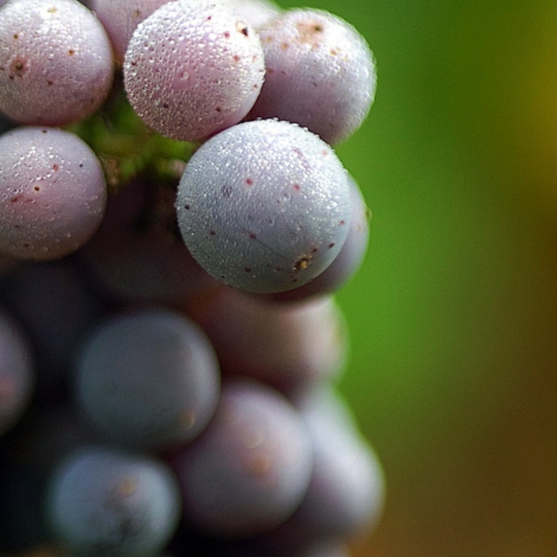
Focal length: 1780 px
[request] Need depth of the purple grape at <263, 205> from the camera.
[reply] 14.2 cm.
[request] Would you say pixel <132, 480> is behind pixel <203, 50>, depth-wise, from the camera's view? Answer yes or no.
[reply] Yes.
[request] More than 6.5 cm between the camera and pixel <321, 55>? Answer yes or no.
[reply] Yes.
